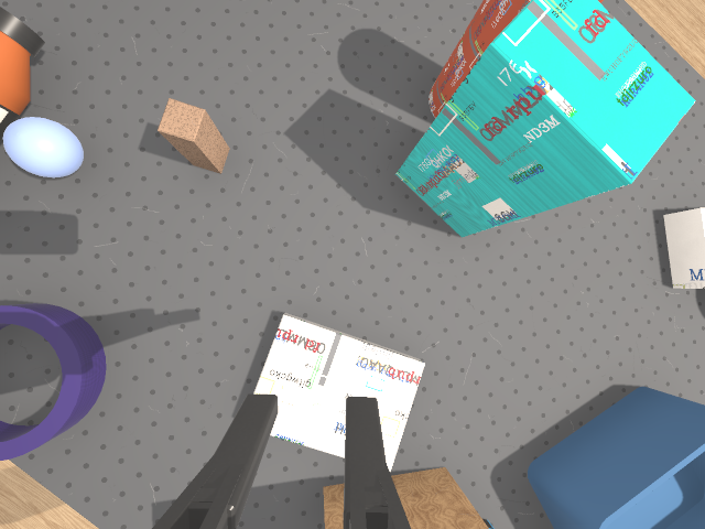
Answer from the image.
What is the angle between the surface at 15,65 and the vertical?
Approx. 6 degrees

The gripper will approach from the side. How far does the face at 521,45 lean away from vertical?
Approx. 90 degrees

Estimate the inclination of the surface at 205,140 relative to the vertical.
Approx. 0 degrees

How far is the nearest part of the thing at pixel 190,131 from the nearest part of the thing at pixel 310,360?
Approx. 123 mm

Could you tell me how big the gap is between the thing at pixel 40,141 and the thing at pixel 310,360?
Approx. 183 mm

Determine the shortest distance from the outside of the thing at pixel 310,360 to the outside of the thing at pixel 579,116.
Approx. 111 mm

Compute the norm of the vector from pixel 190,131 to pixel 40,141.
Approx. 102 mm

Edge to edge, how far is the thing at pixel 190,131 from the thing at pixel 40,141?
Approx. 71 mm

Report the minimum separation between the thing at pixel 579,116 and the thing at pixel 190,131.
Approx. 139 mm

